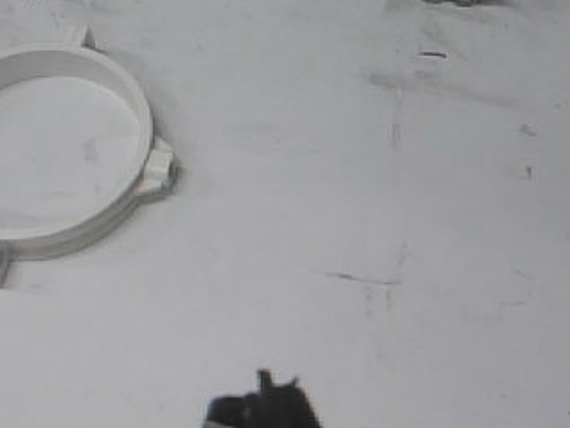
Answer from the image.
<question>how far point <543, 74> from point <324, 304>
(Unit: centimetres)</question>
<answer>18.1 centimetres or so.</answer>
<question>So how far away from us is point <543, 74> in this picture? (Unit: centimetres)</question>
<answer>Its depth is about 48.1 centimetres.</answer>
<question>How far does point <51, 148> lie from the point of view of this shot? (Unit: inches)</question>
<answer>About 18.1 inches from the camera.</answer>
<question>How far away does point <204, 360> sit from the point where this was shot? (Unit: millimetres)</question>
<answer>Somewhere near 396 millimetres.</answer>
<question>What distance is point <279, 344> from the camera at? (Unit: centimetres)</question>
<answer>40.0 centimetres or so.</answer>
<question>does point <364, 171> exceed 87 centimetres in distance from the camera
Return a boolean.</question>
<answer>False</answer>
